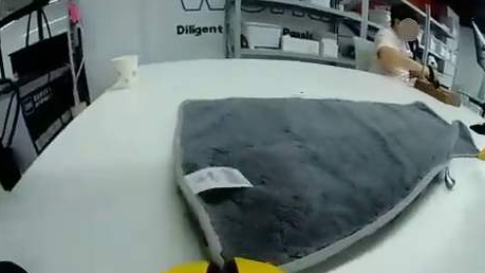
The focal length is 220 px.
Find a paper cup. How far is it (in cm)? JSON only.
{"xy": [125, 66], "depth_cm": 49.0}
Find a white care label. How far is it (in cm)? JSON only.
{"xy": [209, 178], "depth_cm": 18.4}
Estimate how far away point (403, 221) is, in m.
0.15
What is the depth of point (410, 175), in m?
0.20
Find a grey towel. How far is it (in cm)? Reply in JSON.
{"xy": [334, 167], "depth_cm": 21.6}
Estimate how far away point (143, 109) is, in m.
0.38
